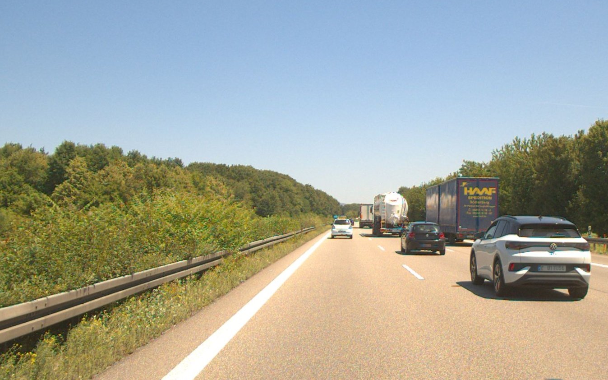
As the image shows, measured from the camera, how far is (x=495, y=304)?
13158 millimetres

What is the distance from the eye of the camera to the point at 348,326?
1039 centimetres

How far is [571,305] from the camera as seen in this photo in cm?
1299

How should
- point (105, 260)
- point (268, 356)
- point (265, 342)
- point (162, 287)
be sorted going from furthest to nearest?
1. point (162, 287)
2. point (105, 260)
3. point (265, 342)
4. point (268, 356)

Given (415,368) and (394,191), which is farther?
(394,191)

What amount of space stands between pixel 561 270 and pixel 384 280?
614cm

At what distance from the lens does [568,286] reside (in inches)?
511

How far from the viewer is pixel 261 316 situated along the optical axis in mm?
11449

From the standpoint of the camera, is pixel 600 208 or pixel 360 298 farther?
pixel 600 208

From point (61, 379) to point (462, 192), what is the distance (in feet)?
122

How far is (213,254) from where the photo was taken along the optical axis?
54.6 feet

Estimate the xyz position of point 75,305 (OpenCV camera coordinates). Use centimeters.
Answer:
(-254, 123, 832)

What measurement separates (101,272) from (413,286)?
8.96 metres

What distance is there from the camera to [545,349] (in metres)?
8.44

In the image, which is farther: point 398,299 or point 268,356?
point 398,299

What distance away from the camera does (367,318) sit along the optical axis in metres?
11.2

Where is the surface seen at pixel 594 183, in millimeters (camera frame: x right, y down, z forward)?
(20465, -443, 50038)

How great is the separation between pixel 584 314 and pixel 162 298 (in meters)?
6.79

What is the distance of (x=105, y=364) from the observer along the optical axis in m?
7.54

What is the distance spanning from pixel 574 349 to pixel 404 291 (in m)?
6.99

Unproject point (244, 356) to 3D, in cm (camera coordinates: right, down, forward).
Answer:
(-66, 178, 822)

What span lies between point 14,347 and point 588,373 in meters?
5.86

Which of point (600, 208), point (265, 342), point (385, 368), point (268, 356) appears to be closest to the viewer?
point (385, 368)
